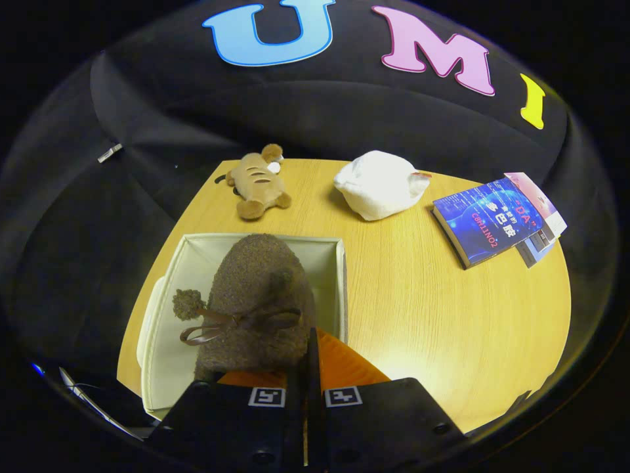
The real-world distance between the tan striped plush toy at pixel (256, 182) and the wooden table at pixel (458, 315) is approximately 50.7 cm.
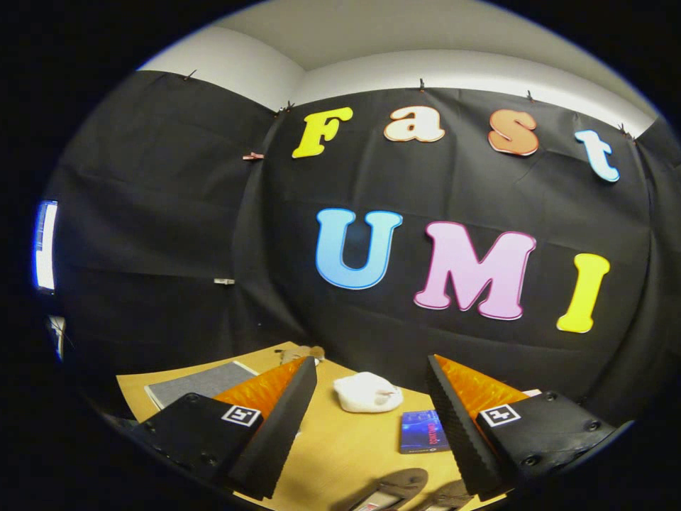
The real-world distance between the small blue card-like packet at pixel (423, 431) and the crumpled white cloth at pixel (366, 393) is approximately 18.9 cm.
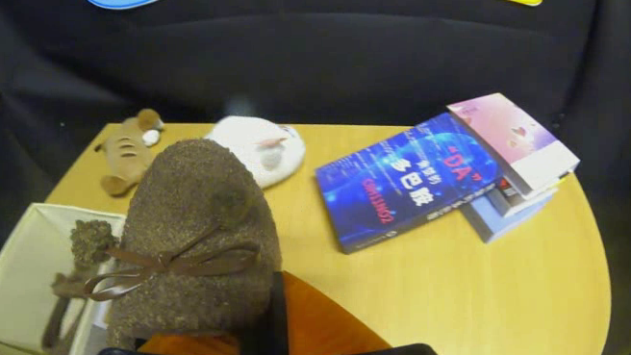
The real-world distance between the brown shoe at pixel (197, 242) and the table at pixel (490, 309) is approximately 41.8 cm.
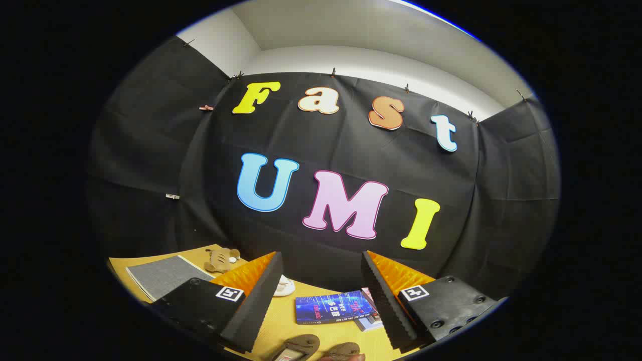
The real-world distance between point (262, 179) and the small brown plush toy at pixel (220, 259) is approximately 51.3 cm.
